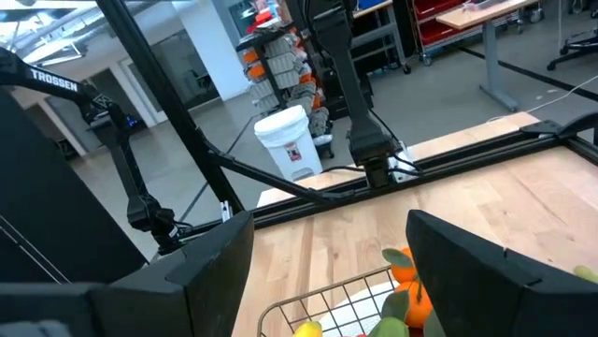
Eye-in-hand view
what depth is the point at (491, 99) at 100.6 inches
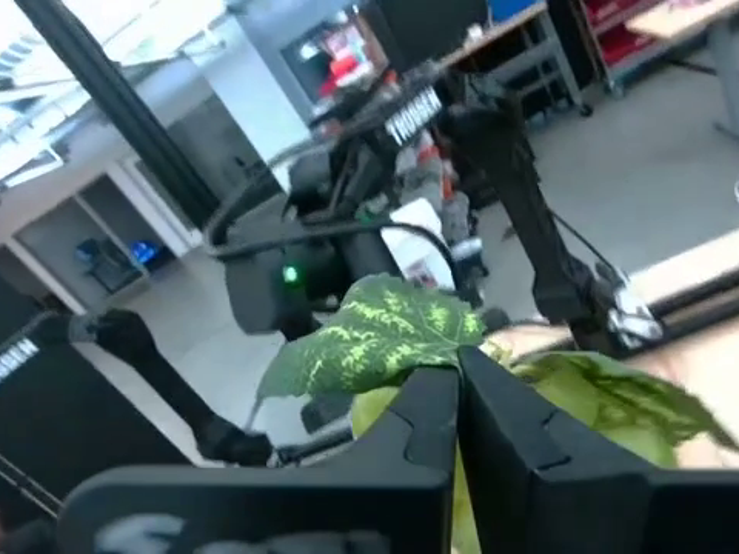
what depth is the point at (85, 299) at 211.5 inches
